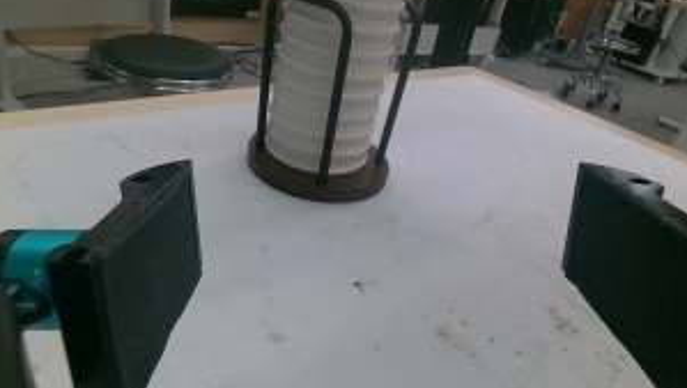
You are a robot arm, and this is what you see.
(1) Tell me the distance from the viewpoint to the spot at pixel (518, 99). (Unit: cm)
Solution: around 66.3 centimetres
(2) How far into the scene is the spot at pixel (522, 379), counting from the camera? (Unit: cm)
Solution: around 23.8 centimetres
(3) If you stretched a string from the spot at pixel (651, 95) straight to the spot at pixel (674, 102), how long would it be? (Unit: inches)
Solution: around 6.2 inches
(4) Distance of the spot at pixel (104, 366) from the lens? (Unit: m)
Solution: around 0.070 metres
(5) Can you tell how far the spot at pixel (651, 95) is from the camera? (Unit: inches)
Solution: around 147.1 inches
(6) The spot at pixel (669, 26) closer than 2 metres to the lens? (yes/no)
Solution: no
